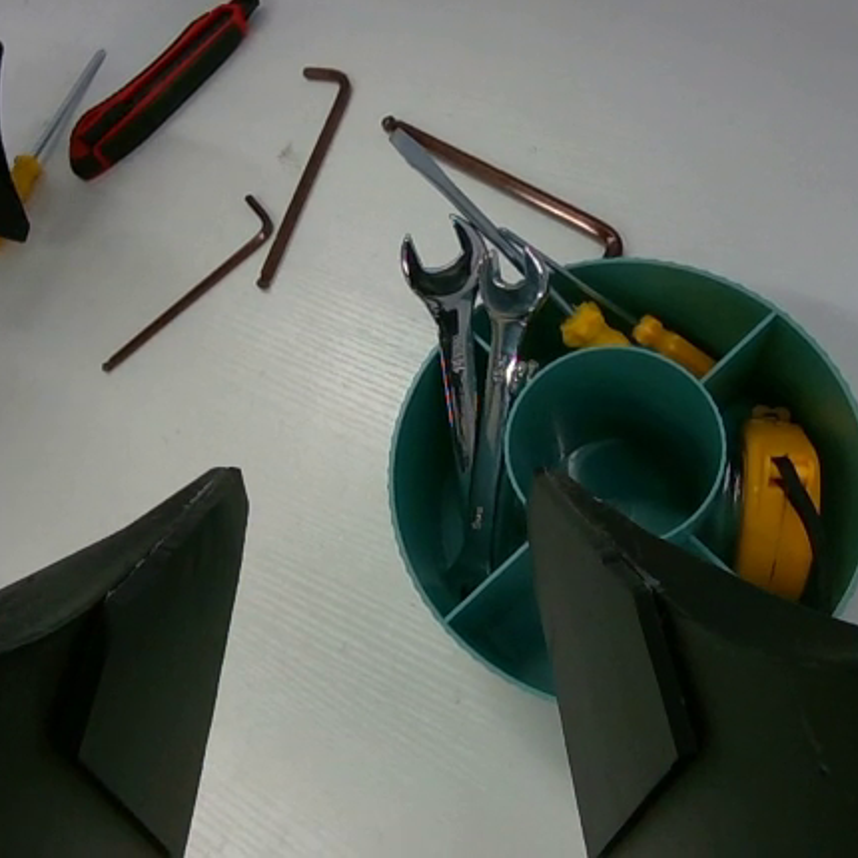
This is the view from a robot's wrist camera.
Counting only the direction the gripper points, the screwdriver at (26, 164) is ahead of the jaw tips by 34.7 centimeters.
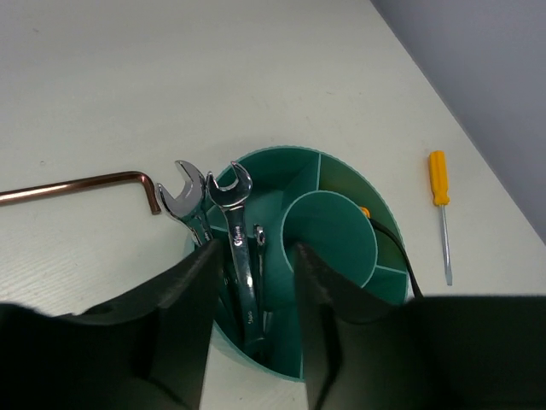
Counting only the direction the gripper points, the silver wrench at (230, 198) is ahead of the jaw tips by 3.4 centimeters.
